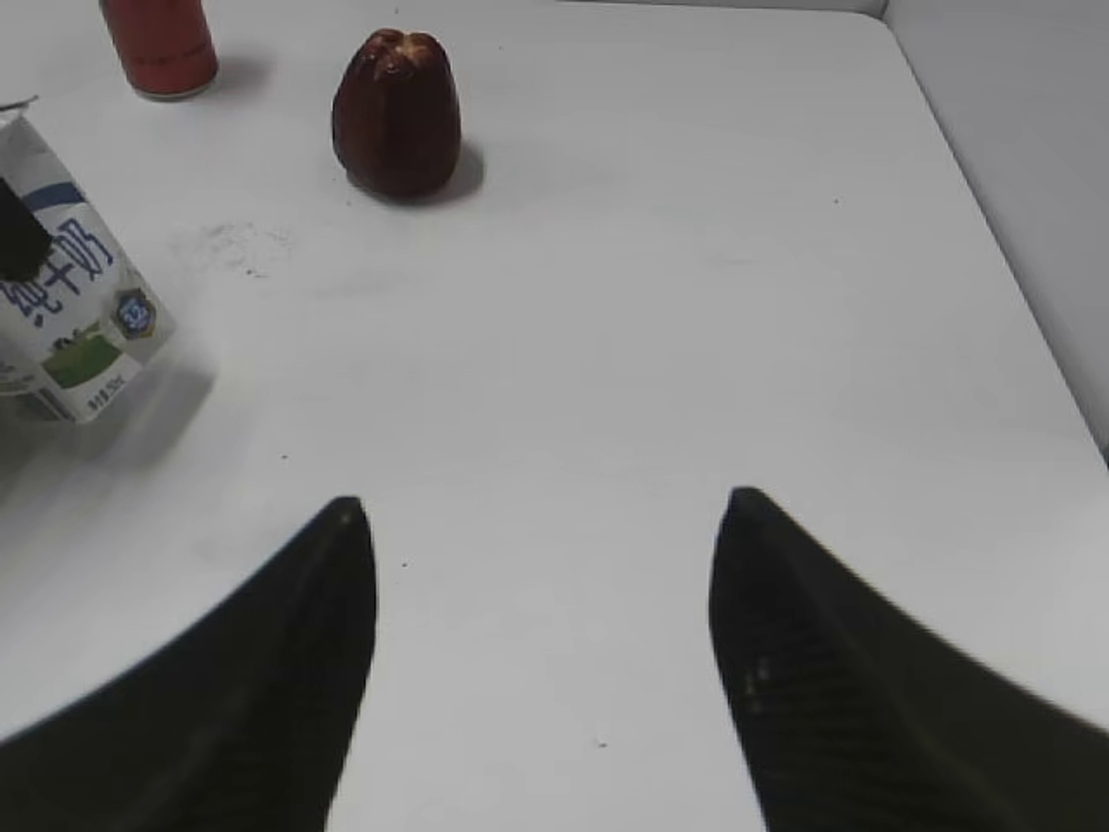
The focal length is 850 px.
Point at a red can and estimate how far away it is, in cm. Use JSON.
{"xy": [162, 42], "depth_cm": 52.0}
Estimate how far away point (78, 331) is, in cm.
33.6
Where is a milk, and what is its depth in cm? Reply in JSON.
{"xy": [70, 295], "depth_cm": 32.9}
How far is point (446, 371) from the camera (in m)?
0.401
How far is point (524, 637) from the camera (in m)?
0.322
